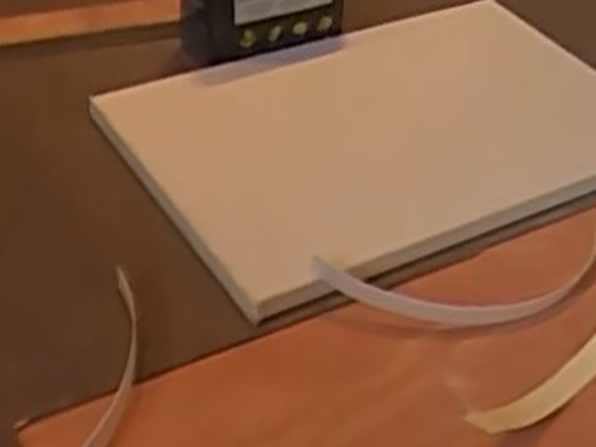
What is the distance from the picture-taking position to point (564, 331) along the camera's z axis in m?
0.810

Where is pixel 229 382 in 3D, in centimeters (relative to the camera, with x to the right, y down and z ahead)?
(-5.0, 11.8, 77.2)

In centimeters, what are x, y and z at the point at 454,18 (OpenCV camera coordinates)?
(16.7, -21.9, 109.3)

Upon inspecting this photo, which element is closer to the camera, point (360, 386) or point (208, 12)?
point (360, 386)

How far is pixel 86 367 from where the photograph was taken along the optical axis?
0.762 metres

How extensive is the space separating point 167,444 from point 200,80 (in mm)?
482

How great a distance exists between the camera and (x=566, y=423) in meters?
0.755

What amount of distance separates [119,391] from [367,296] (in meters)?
0.202

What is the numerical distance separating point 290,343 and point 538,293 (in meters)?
0.220

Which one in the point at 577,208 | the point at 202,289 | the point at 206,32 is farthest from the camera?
the point at 206,32

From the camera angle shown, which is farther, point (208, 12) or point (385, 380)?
point (208, 12)

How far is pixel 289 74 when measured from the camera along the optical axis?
41.74 inches

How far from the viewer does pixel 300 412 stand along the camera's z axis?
0.752 metres

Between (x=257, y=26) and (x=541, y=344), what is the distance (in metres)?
0.491

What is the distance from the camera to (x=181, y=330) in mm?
840

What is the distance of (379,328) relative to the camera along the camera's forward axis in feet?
2.663

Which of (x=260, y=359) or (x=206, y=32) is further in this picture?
(x=206, y=32)

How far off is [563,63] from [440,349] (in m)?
0.397

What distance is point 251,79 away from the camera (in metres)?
1.092

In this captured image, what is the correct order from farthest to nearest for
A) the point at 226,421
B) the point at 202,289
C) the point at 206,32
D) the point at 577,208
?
the point at 206,32 → the point at 577,208 → the point at 202,289 → the point at 226,421

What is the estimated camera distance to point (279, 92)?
42.11 inches

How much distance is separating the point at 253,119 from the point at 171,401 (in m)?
0.409

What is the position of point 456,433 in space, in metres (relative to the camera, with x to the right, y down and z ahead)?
(0.110, 0.147, 0.718)
